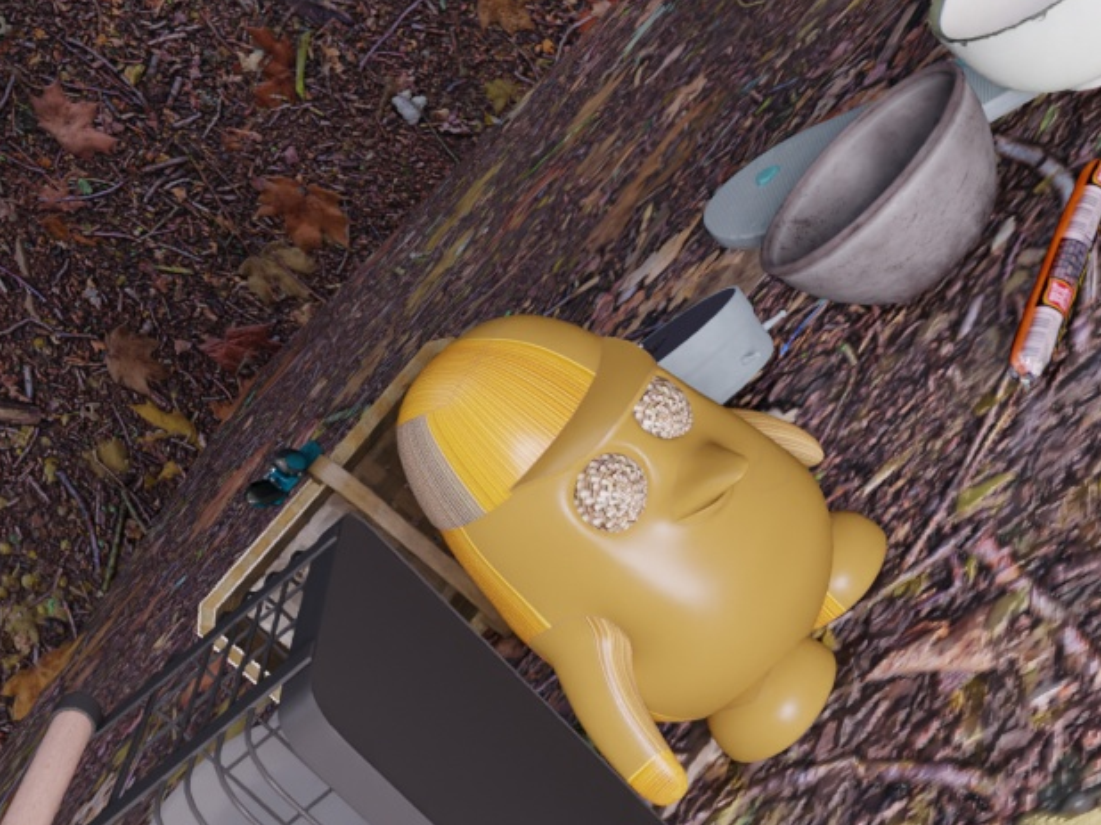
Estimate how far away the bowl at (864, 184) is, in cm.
87.6
